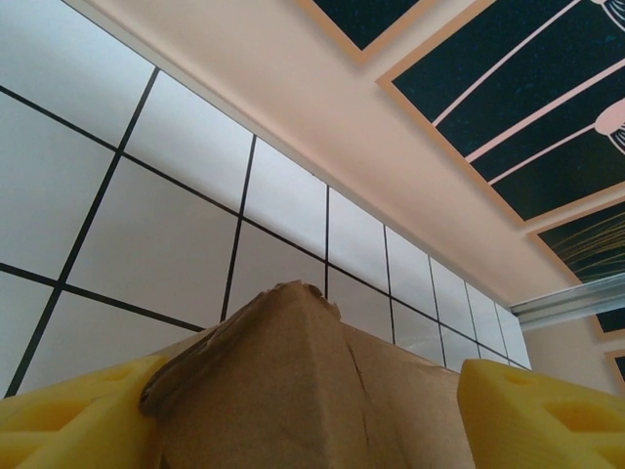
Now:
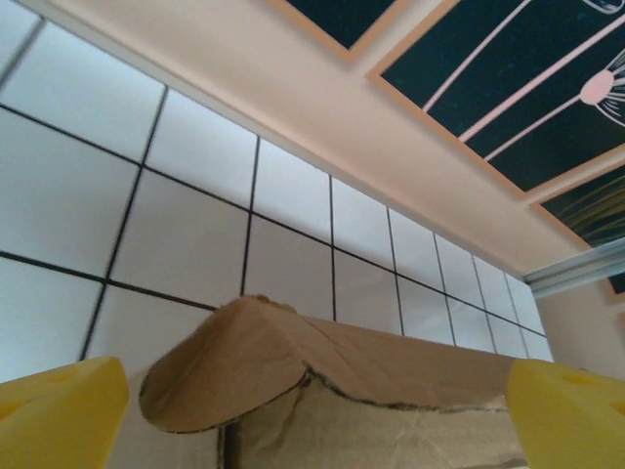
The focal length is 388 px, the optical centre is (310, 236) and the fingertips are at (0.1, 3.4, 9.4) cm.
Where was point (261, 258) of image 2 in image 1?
[248, 269]
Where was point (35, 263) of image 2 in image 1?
out of view
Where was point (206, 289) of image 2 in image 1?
[183, 302]
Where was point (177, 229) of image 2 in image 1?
[155, 229]
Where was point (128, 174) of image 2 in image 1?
[103, 160]
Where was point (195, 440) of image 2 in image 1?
out of view
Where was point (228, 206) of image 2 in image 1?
[215, 208]
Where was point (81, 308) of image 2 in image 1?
[25, 316]
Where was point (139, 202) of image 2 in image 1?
[110, 194]
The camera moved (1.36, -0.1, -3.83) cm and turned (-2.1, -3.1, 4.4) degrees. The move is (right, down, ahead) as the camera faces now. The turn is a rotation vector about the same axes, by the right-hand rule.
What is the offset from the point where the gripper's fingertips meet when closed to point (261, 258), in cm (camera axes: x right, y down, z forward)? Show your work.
In image 1: (248, 269)
Lens distortion: small
With the camera's turn undone = (248, 269) rotated by (2.1, 3.1, -4.4) degrees = (272, 258)
Disparity in x = 272 − 261 = 11 px
Pixels from centre = 272 − 310 = -38 px
Depth = (focal length × move right − pixels from centre × move ahead) ÷ disparity = (388 × 1.36 − (-38) × (-3.83)) ÷ 11 = (527.68 − 145.54) ÷ 11 = 382.14 ÷ 11 = 34.7 cm
Right of the camera = (x − centre x) × depth ÷ focal length = (261 − 310) × 34.7 ÷ 388 = -4.4 cm
Down from the camera = (y − centre y) × depth ÷ focal length = (258 − 236) × 34.7 ÷ 388 = 2.0 cm
From the fingertips = (right, down, depth) − fingertips = (-4.4, 2.0, 34.7) − (0.1, 3.4, 9.4) = (-4.5, -1.4, 25.3) cm
If I closed now, would that point be between the fingertips? no
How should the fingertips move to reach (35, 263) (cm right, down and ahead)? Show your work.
In image 1: out of view, so can't triangulate
Estimated depth ≈ 22.9 cm
Right of the camera ≈ -16.5 cm
Down from the camera ≈ 1.6 cm
From the fingertips = (right, down, depth) − fingertips = (-16.5, 1.6, 22.9) − (0.1, 3.4, 9.4) = (-16.6, -1.8, 13.5) cm
If I closed now, would that point be between the fingertips? no
